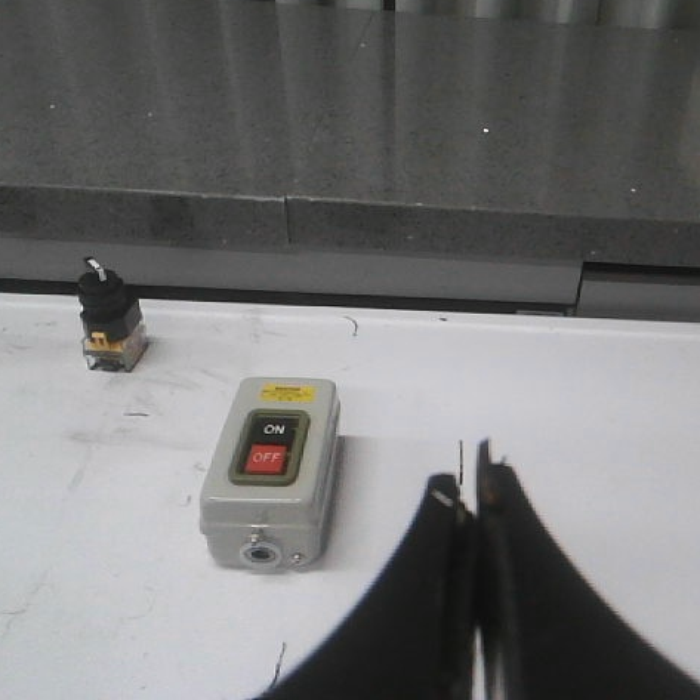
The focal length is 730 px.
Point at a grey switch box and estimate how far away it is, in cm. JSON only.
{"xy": [268, 481], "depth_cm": 35.2}
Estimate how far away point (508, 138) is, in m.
0.644
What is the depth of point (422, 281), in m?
0.575
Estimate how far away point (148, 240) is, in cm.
53.7
